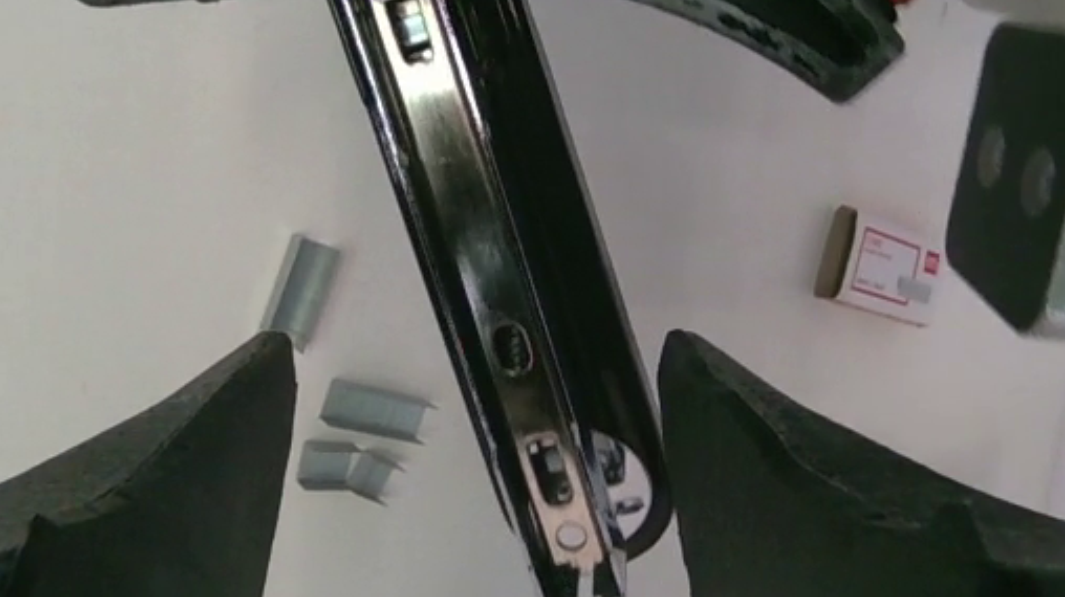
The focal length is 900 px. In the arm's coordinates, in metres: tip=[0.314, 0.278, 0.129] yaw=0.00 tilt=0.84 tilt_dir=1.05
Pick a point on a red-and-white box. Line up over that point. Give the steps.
Red-and-white box: at (881, 260)
Spot straight below the gripper: (474, 349)
Offset right in the picture ≈ 0.257 m
Offset up in the picture ≈ -0.031 m, ignoring height (the point only appears above the landing spot because of the viewpoint)
Picture right, in the arm's axes = (cos(yaw), sin(yaw)) = (cos(0.00), sin(0.00)) = (1.000, 0.000)
Picture up, in the arm's axes = (-sin(yaw), cos(yaw)) = (0.000, 1.000)
Move = offset right × picture right + offset up × picture up = 0.257 × (1.000, 0.000) + (-0.031) × (0.000, 1.000) = (0.257, -0.031) m
Target = tip + move = (0.314, 0.278) + (0.257, -0.031) = (0.571, 0.247) m
Length of the move = √(0.257² + (-0.031)²) = 0.259 m
Already lined up (within 0.02 m)? 0.259 ≥ 0.02, so no
